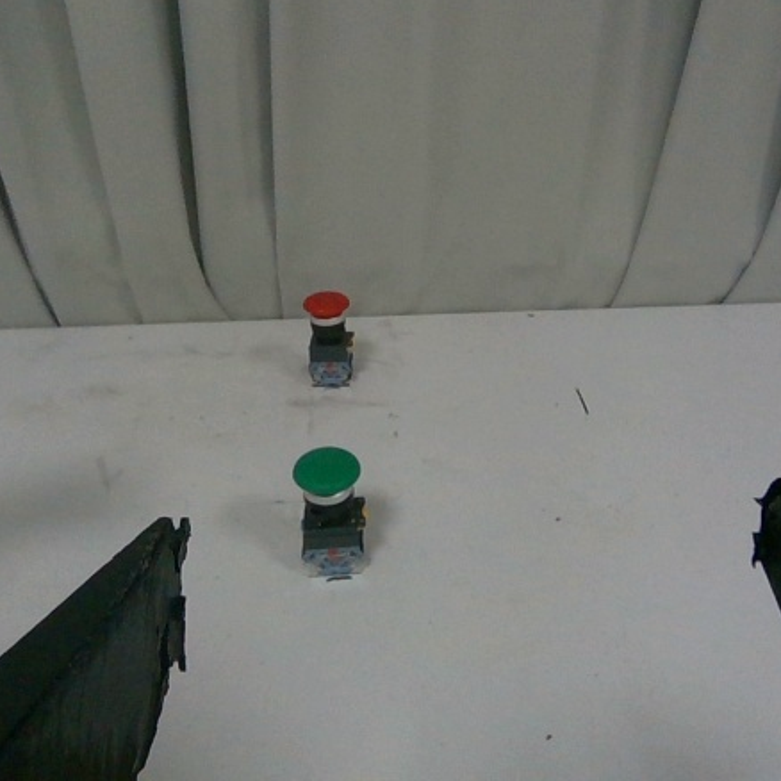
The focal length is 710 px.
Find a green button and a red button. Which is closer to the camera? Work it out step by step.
Green button: pixel (327, 469), depth ≈ 40.2 cm
Red button: pixel (327, 304), depth ≈ 58.4 cm
Depths: 40.2 < 58.4
Closer to the camera: green button
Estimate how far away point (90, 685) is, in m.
0.075
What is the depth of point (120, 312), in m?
0.710
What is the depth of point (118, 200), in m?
0.625
